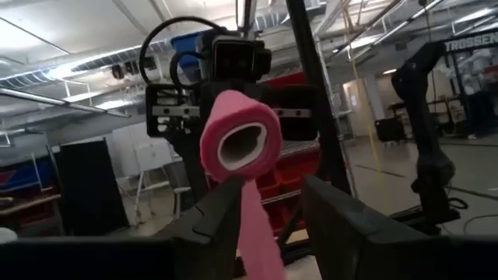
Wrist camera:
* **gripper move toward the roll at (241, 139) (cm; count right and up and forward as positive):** (-1.4, 1.6, 1.6)
